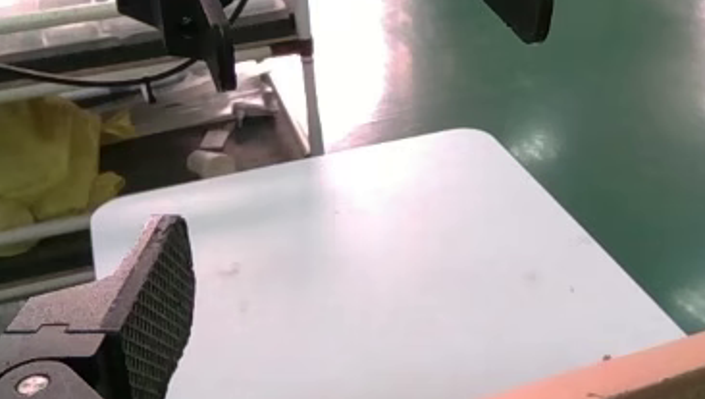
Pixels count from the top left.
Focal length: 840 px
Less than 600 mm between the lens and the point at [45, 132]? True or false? False
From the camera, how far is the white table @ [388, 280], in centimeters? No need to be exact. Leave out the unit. 97
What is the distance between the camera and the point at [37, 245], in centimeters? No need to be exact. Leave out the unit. 159
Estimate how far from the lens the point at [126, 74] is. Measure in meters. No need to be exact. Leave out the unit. 1.41
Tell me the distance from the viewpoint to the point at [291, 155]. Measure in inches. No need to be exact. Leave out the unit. 70
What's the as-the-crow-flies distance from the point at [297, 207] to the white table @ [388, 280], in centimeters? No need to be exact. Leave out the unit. 19
